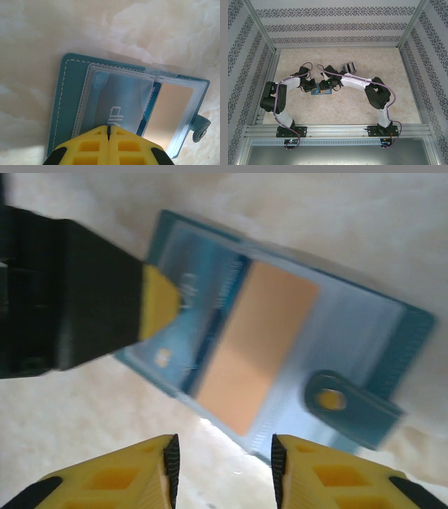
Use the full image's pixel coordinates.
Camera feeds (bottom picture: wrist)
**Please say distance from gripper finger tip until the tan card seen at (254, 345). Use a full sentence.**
The gap from the gripper tips to the tan card seen at (254, 345) is around 6.2 cm.

